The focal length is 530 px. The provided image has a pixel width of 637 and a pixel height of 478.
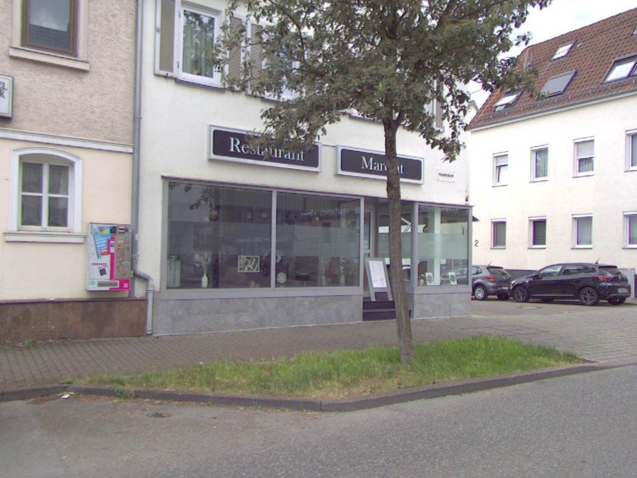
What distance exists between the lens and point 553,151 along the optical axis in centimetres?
2383

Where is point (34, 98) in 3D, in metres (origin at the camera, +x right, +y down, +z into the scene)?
(-4.37, -2.08, 7.80)

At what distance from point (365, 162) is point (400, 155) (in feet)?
3.85

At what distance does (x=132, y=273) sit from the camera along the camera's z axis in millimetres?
8647

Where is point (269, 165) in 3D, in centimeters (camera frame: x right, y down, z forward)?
(-97, -137, 1023)

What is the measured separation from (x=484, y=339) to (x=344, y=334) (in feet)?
7.50

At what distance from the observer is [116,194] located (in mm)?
8490

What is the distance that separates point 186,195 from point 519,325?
8687 millimetres

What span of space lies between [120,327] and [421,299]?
6912 millimetres

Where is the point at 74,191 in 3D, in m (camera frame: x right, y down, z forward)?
(-3.86, -0.72, 8.09)

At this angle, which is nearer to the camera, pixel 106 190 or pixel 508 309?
pixel 106 190

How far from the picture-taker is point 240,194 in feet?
49.5

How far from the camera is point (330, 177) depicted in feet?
36.5

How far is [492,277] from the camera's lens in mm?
22158

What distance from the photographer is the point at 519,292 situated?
20.7 metres

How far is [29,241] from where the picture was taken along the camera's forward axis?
7.72 metres

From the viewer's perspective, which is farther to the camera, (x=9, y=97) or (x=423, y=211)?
(x=423, y=211)

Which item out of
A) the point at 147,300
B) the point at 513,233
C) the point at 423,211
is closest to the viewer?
the point at 147,300

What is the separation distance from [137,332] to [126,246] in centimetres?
137

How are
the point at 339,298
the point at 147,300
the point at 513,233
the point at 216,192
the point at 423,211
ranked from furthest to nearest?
the point at 513,233 → the point at 216,192 → the point at 423,211 → the point at 339,298 → the point at 147,300

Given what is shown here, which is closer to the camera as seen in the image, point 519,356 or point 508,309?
point 519,356

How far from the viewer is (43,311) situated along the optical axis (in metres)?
7.71

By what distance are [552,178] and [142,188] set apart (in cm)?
1996
